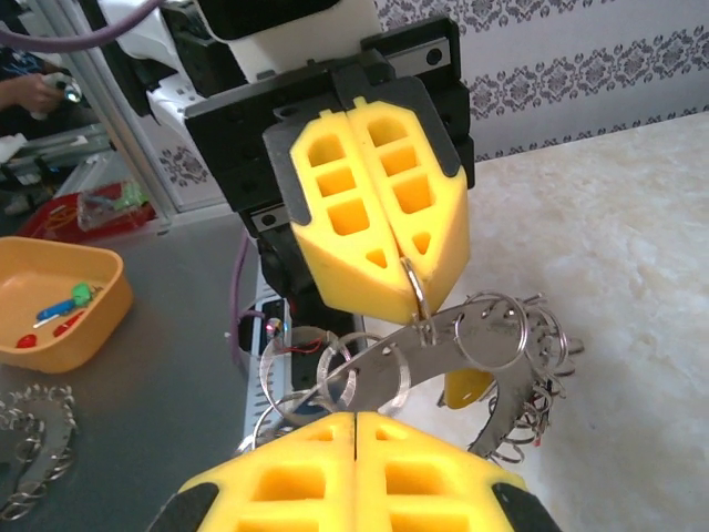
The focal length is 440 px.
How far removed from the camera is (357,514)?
0.057m

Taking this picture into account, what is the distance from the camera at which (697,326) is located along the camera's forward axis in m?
0.405

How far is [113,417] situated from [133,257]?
284 millimetres

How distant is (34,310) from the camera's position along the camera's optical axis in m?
0.588

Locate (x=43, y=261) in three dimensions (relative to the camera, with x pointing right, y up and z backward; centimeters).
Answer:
(-44.5, 1.4, -61.7)

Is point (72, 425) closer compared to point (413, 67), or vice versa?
point (413, 67)

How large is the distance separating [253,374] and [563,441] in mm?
302

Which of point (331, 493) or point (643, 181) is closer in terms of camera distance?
point (331, 493)

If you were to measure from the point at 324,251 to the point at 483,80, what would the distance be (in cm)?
65.1

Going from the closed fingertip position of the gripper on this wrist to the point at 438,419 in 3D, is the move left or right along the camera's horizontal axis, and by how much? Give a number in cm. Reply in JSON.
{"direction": "right", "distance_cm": 7.4}

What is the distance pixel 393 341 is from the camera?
11.7 centimetres

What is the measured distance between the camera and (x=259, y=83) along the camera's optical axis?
14.8 cm

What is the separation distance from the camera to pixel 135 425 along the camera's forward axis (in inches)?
17.42

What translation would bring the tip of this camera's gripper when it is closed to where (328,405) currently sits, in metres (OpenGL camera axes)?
(-0.008, 0.000, -0.022)

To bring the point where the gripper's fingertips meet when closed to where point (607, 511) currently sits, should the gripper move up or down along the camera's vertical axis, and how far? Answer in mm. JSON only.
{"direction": "down", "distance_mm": 140}

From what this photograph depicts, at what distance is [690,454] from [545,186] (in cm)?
37.3

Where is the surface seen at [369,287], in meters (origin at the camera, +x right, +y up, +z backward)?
(0.004, -0.004, -0.114)

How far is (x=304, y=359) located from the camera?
456 millimetres

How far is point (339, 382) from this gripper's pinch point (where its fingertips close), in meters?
0.026

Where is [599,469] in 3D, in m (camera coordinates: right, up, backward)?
(0.190, -0.154, -0.335)

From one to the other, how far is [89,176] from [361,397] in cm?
100.7

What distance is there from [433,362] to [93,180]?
985mm

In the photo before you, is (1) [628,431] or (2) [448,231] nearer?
(2) [448,231]

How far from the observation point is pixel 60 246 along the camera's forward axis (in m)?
0.585

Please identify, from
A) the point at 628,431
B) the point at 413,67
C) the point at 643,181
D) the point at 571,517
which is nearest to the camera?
the point at 413,67

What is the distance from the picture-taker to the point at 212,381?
465 millimetres

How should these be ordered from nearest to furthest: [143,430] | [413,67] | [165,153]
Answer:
[413,67], [143,430], [165,153]
